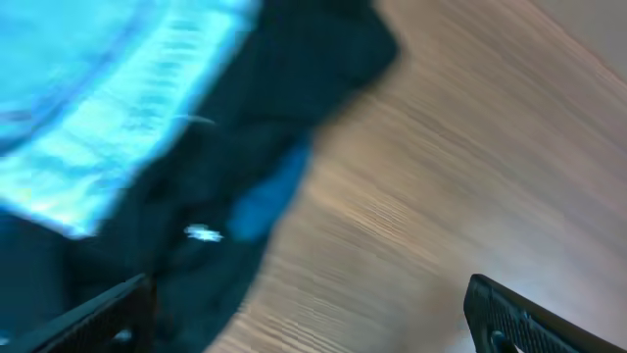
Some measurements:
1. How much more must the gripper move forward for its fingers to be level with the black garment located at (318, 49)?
About 21.9 cm.
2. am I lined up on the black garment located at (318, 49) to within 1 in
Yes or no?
No.
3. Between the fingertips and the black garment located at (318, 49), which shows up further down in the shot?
The fingertips.
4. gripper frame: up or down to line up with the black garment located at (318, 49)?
Up.
